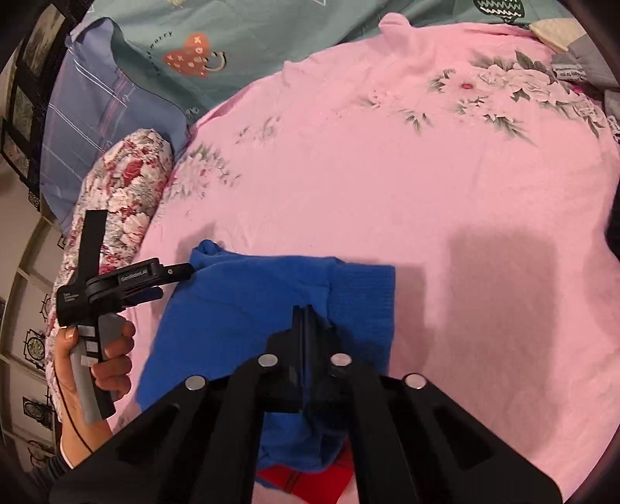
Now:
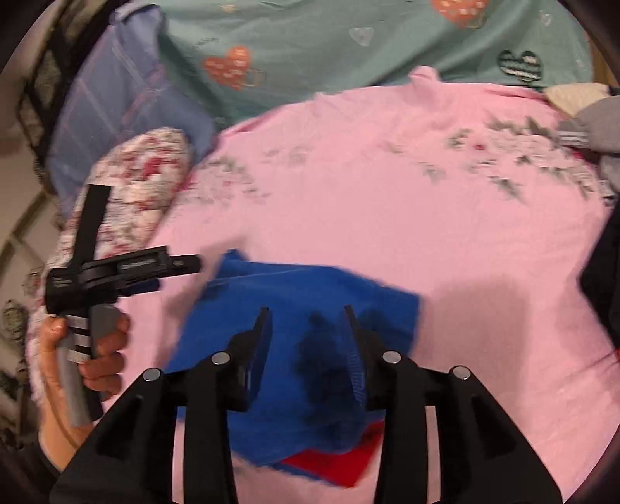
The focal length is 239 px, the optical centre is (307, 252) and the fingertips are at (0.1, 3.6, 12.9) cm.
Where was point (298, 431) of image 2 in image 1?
[268, 443]
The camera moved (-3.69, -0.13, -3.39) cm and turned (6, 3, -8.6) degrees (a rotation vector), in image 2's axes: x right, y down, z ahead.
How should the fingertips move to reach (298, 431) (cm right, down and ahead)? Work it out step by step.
Same point in image 1: (268, 443)
Lens distortion: too large to triangulate
Depth ≈ 12.6 cm
Right of the camera ≈ -0.6 cm
Down from the camera ≈ 11.9 cm
Offset = (right, down, depth) - fingertips = (-0.6, 11.9, 12.6) - (0.1, 3.6, 12.9) = (-0.7, 8.3, -0.3) cm
If I closed now, would that point be between the fingertips? no
